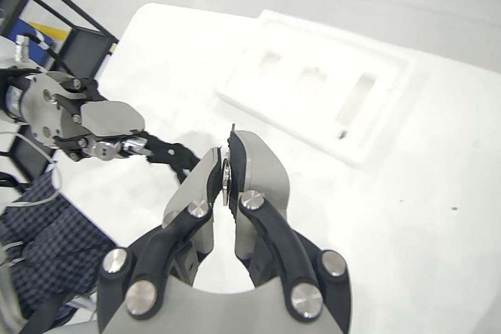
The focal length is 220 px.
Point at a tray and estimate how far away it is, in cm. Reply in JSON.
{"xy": [336, 47], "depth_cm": 39.4}
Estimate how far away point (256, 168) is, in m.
0.09
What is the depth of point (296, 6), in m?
1.13
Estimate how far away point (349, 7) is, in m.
1.04
